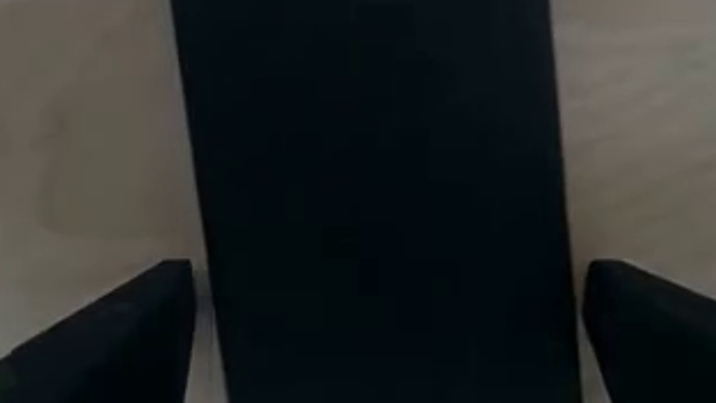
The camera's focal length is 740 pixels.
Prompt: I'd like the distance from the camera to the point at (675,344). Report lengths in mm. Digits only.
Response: 86

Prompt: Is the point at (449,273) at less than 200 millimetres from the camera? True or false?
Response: true

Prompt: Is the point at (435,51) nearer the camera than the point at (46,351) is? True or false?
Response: false

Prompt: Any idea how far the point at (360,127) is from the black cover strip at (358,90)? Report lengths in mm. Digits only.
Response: 5

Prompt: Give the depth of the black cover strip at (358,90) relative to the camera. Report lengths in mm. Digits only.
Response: 108

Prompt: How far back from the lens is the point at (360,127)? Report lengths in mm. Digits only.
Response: 109

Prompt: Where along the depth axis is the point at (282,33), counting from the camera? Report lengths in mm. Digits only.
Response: 106

